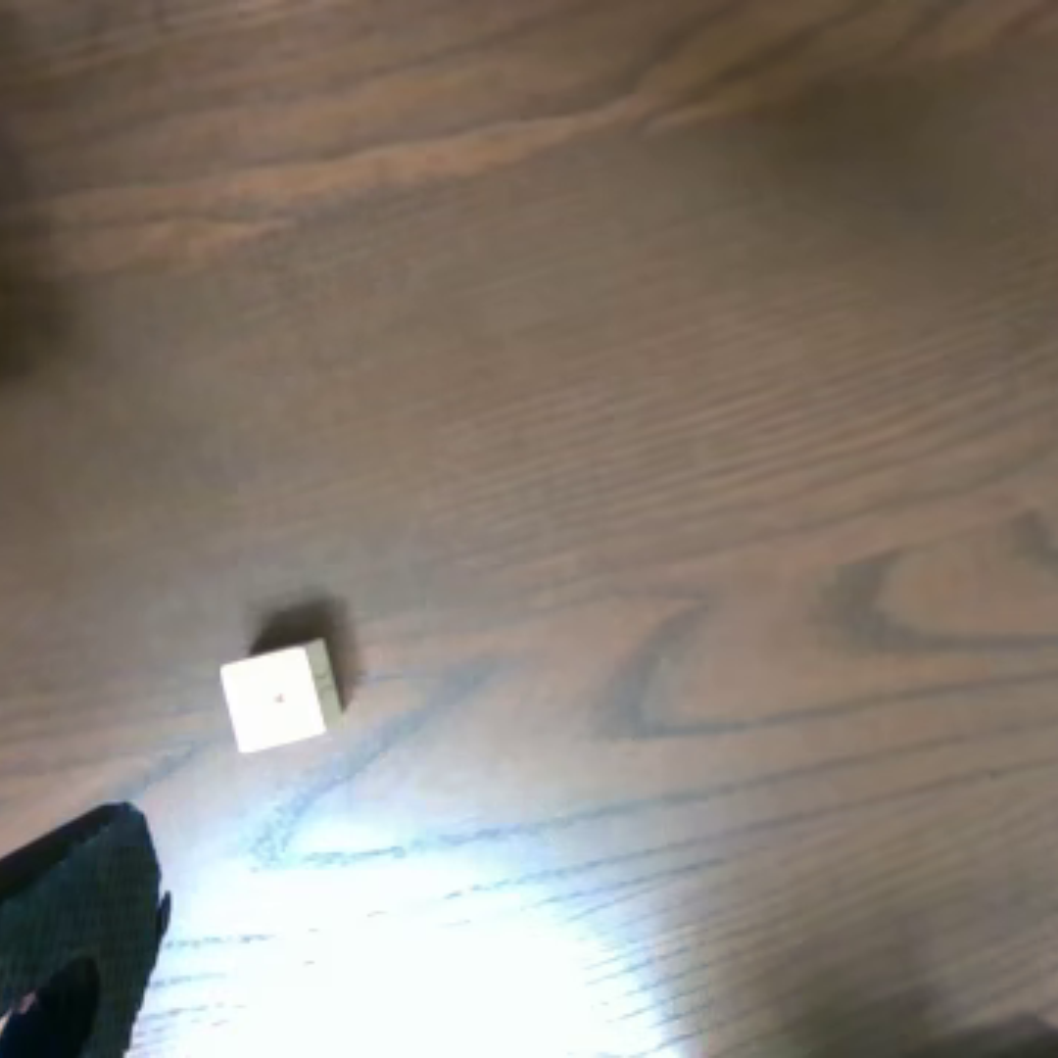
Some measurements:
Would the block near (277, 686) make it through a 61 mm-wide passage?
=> yep
